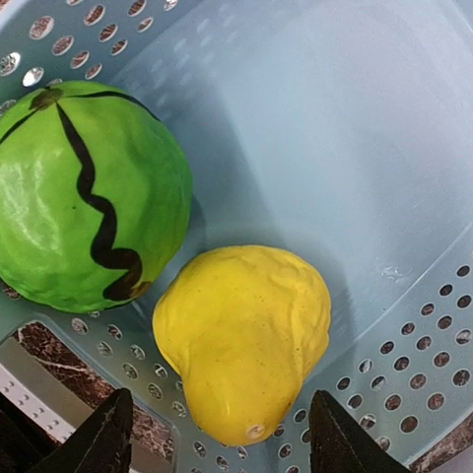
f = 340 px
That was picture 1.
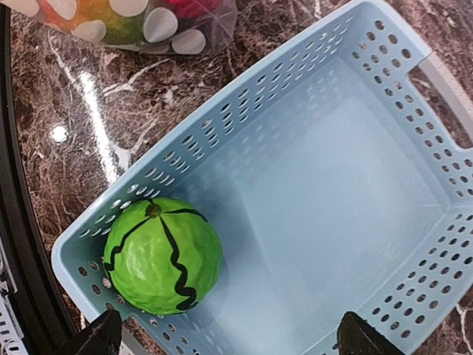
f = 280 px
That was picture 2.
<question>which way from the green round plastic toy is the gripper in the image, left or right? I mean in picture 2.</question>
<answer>Right</answer>
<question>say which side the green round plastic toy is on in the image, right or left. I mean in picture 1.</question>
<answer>Left</answer>
